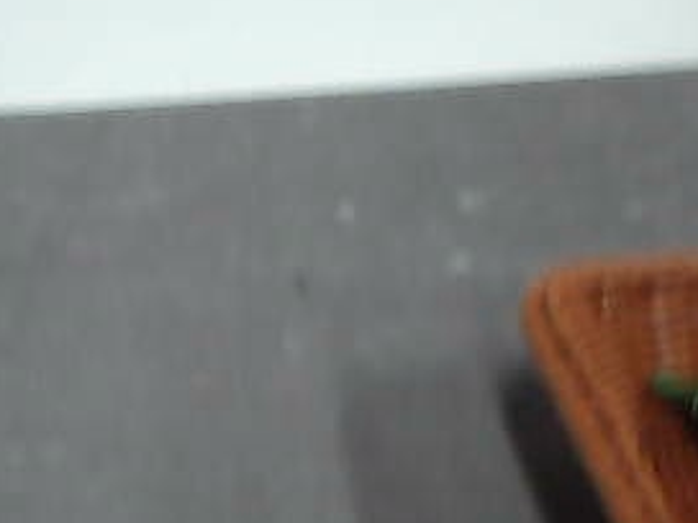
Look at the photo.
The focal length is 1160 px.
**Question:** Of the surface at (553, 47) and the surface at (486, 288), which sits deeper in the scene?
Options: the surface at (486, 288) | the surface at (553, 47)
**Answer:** the surface at (553, 47)

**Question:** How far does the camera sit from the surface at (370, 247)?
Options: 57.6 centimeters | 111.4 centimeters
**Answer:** 57.6 centimeters

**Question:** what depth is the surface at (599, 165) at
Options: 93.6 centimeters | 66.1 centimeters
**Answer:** 66.1 centimeters

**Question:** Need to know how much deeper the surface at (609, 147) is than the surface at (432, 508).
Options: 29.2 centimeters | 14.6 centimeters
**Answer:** 29.2 centimeters

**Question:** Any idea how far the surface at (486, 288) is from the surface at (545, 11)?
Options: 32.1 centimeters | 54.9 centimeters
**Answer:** 32.1 centimeters

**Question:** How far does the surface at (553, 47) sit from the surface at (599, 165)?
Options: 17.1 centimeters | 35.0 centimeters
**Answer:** 17.1 centimeters

